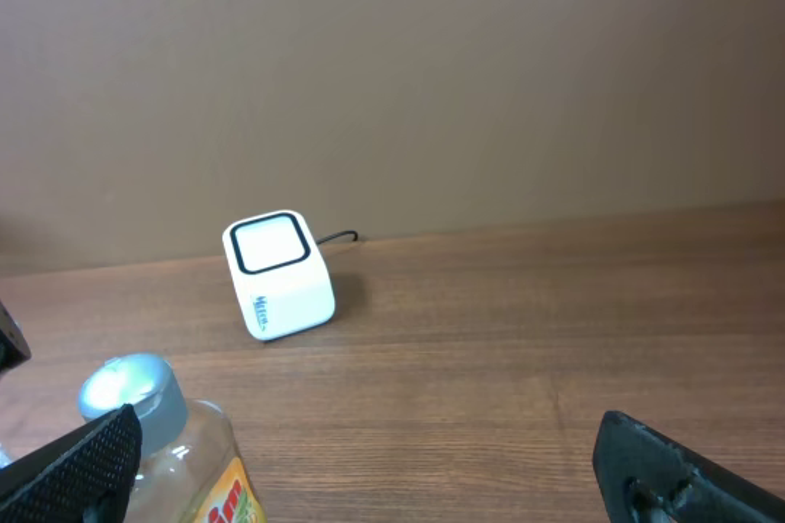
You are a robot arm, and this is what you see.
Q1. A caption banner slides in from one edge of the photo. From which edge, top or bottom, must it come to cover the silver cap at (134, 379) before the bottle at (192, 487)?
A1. top

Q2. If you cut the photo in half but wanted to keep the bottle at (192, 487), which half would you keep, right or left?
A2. left

